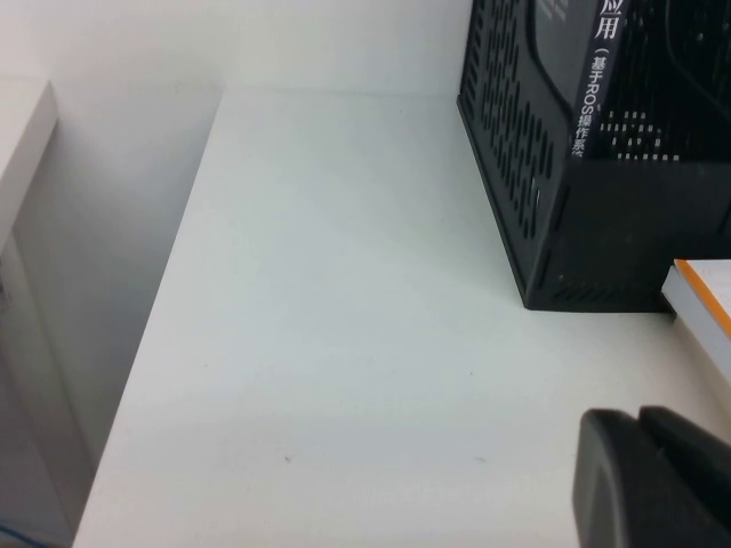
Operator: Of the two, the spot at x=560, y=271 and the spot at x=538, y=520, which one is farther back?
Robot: the spot at x=560, y=271
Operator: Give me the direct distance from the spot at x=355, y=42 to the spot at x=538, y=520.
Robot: 0.404 m
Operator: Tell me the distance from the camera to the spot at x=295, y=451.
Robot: 0.290 m
